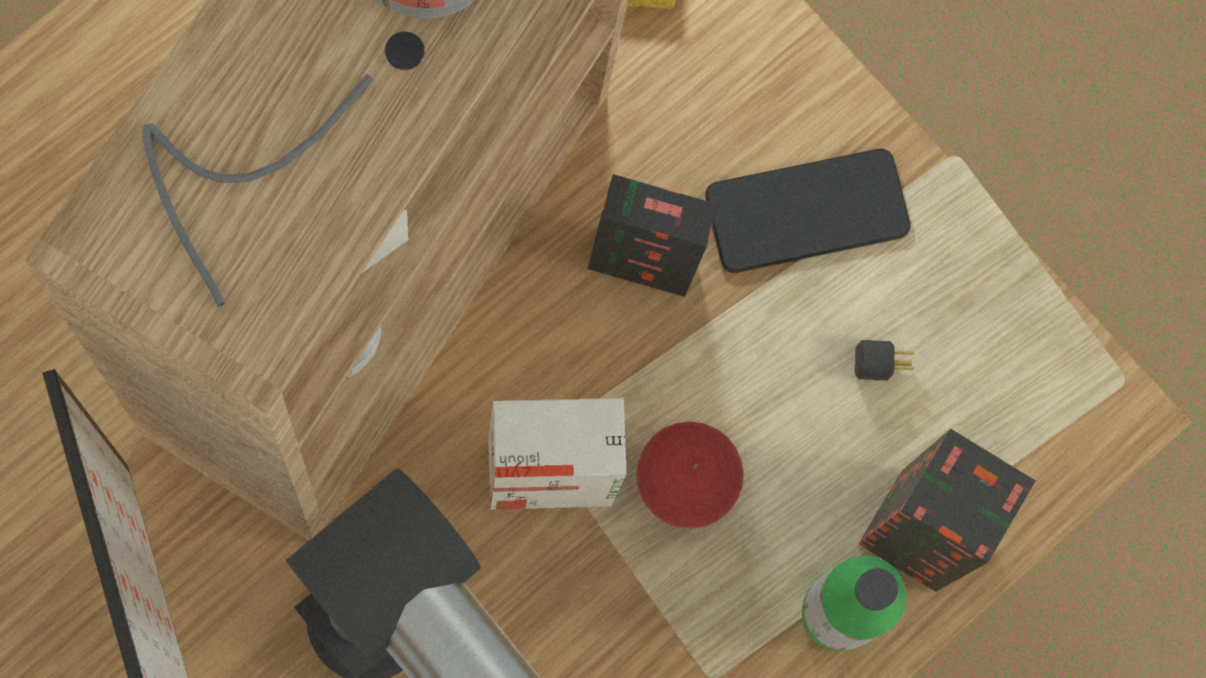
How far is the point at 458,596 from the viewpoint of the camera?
1348 millimetres

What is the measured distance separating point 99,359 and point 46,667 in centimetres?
38.9

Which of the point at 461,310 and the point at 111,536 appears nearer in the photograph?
the point at 111,536

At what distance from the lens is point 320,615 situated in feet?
6.09

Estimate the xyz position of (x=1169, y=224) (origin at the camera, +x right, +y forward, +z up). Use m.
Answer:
(0.630, 2.806, 0.127)

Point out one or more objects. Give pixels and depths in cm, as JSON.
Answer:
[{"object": "phone", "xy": [808, 210], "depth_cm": 207.1}]

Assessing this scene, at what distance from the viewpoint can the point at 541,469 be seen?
1.85 metres

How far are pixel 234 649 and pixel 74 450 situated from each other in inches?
18.82

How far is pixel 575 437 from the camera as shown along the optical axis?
185.7 centimetres

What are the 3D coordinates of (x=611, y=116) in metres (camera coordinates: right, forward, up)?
(0.007, 2.086, 0.184)

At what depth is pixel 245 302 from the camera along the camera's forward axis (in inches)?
56.40

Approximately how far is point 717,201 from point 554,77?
0.25m

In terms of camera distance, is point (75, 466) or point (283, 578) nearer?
point (75, 466)

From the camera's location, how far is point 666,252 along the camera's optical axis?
1.94m

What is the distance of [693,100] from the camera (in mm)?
2094

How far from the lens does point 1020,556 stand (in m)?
2.03

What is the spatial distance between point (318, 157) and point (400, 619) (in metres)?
0.28

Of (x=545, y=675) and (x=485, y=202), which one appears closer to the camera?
(x=485, y=202)
